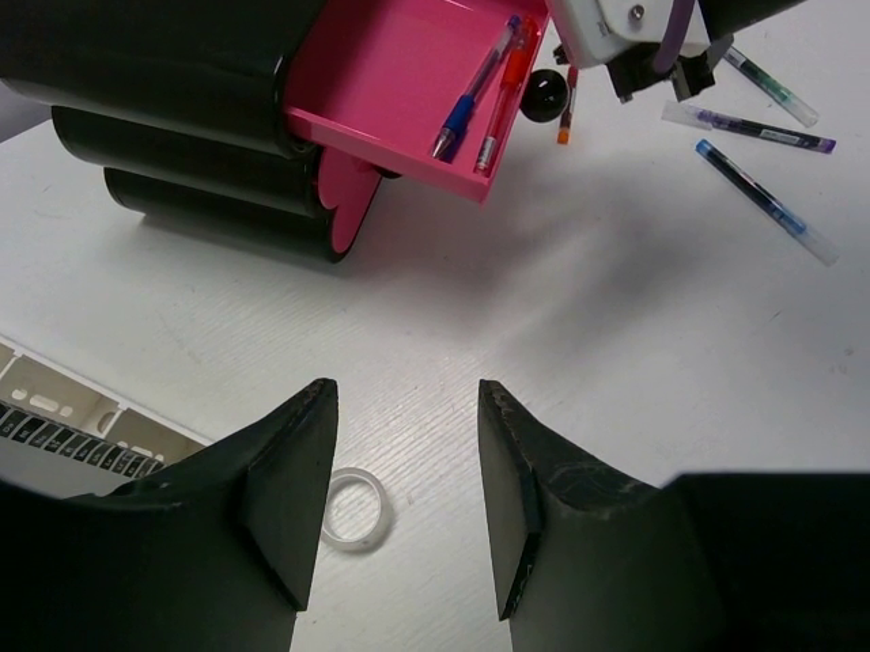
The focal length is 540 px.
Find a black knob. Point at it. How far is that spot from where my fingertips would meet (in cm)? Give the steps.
Where the fingertips would meet: pixel (405, 391), depth ~ 14.9 cm
Black knob: pixel (545, 98), depth ~ 31.8 cm
Ahead = object depth - fingertip depth = 31.8 - 14.9 = 16.9 cm
Right of the fingertips ~ 7.8 cm
Down from the fingertips ~ -15.6 cm
Straight-line distance = sqrt(ahead**2 + right**2 + down**2) = sqrt(16.9**2 + 7.8**2 + (-15.6)**2) = 24.3 cm
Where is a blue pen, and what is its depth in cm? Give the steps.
Pixel: (795, 227)
Edge pixels: (698, 142), (835, 260)
Apparent span = sqrt((835 - 698)**2 + (260 - 142)**2) = 181 px
True span ~ 14.3 cm
Depth = focal length * true span / apparent span = 540 * 14.3 / 181 = 42.7 cm
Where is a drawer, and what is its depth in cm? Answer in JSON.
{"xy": [382, 68], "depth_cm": 33.2}
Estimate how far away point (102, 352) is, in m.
0.41
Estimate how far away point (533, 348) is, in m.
0.40
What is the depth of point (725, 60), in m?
0.50
